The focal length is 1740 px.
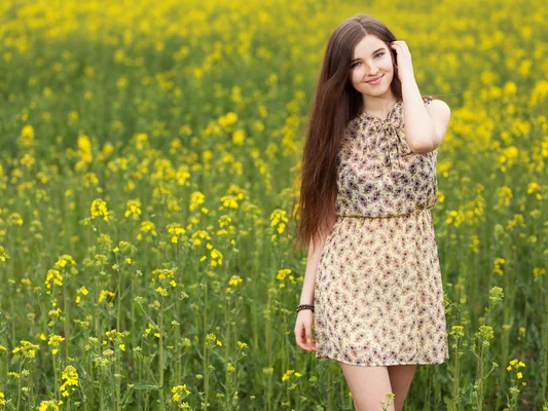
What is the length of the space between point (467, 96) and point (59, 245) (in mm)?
7825

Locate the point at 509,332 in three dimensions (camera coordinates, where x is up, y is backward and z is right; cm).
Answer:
(-57, -784, 106)

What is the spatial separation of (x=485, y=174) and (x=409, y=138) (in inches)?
248

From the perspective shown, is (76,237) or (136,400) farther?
(76,237)

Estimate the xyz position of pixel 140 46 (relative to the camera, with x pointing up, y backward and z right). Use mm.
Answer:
(2129, -23271, -1792)

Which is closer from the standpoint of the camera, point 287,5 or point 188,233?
point 188,233

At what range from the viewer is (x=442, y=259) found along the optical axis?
29.3 feet

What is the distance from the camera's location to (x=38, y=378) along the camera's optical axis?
7.65 meters

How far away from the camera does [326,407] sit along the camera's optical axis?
6933 millimetres

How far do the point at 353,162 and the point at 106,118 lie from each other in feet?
40.1

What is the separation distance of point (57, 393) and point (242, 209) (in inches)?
118

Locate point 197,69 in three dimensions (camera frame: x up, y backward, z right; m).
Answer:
(1.58, -20.16, -0.88)

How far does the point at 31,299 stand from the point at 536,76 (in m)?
9.97

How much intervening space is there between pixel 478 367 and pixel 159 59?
16.7 meters

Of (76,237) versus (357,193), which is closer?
(357,193)

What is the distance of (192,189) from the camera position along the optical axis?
426 inches

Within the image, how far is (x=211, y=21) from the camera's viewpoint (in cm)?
2837

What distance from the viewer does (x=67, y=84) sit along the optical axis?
20.5m

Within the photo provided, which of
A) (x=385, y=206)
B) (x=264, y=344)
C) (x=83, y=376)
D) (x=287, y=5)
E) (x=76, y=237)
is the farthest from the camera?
(x=287, y=5)

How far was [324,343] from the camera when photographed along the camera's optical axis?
561 centimetres

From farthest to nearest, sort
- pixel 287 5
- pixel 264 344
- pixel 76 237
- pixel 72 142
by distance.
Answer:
pixel 287 5
pixel 72 142
pixel 76 237
pixel 264 344

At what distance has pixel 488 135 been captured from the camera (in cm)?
1226

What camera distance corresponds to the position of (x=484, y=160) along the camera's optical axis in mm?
11771
